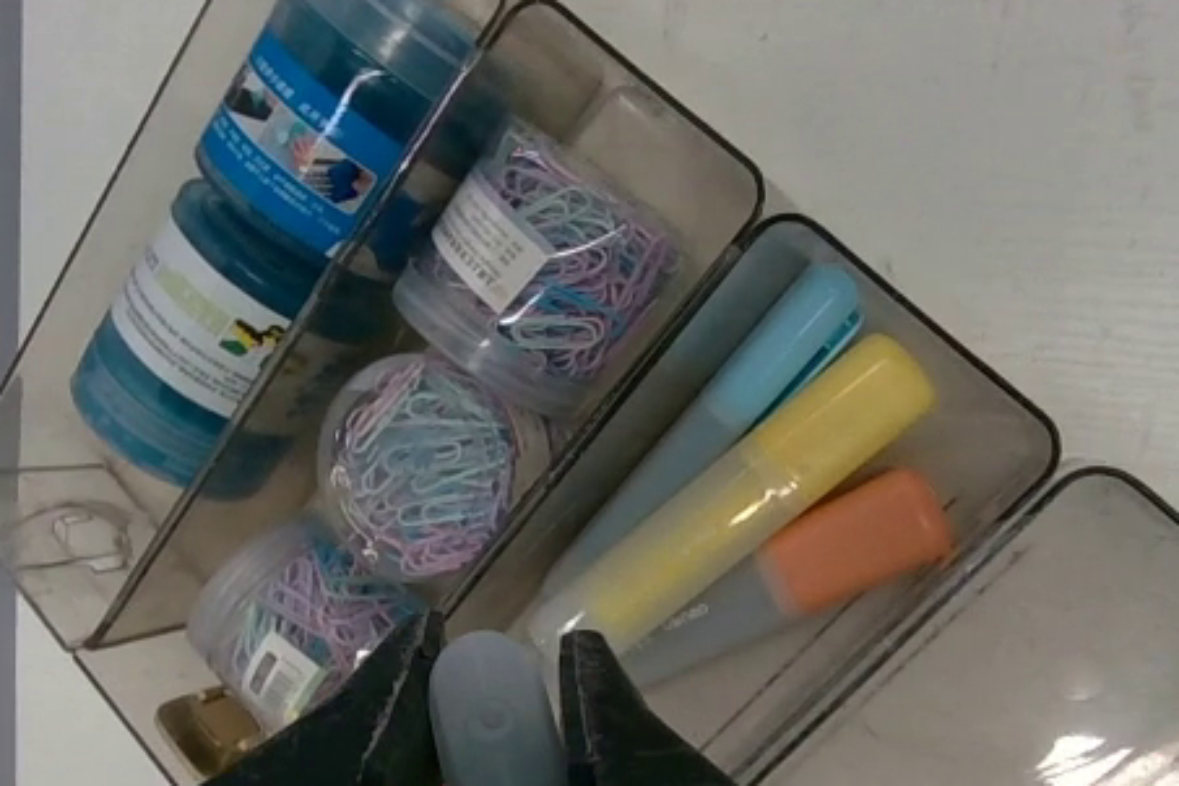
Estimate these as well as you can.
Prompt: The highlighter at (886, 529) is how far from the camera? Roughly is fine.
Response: 25 cm

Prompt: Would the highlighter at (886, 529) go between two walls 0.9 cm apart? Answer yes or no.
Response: no

